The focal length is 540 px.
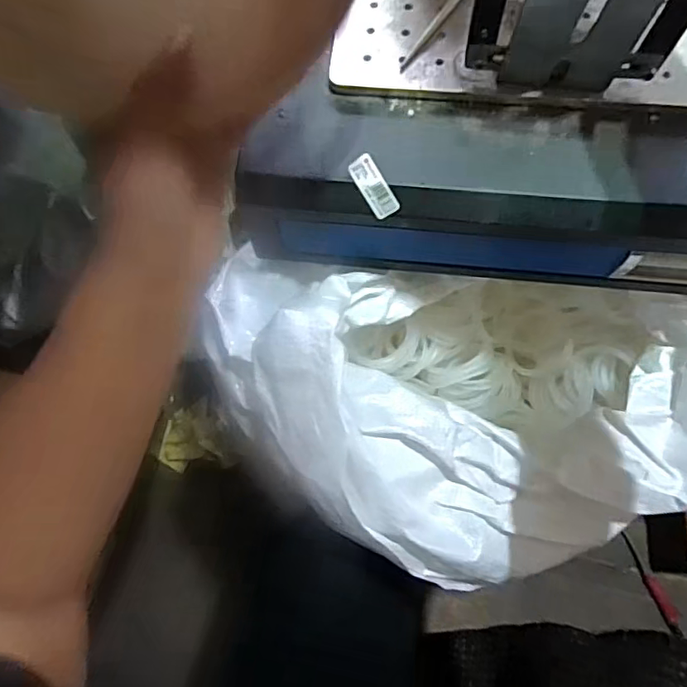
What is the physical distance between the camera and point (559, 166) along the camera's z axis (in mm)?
346

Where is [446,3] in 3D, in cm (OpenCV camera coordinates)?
(7.3, -24.1, 37.5)

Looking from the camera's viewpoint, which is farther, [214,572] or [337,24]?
[214,572]

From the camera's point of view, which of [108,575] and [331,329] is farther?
[108,575]

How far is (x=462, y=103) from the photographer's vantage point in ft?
1.184

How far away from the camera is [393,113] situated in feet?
1.183

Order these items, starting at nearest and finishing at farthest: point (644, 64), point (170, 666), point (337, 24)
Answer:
1. point (644, 64)
2. point (337, 24)
3. point (170, 666)

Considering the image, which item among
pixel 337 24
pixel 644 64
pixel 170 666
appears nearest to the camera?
pixel 644 64

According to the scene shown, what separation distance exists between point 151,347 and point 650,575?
33.68 inches

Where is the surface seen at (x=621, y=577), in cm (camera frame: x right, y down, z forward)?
(41.8, 35.2, 83.2)

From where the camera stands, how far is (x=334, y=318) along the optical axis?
1.171 feet

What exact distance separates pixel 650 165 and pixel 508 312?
0.674 ft

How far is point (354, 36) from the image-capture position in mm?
371

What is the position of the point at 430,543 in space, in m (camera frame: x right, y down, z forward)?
(0.060, 0.138, 0.380)

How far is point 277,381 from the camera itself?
36.1 centimetres

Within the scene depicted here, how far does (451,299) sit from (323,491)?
0.214m

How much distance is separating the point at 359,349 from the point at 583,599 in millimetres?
611

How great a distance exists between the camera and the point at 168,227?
24.8 centimetres

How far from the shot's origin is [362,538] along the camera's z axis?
370mm

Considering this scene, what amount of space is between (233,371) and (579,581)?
0.711 meters

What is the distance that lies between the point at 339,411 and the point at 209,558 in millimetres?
654

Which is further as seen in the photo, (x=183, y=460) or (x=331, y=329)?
(x=183, y=460)

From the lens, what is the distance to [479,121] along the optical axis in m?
0.357
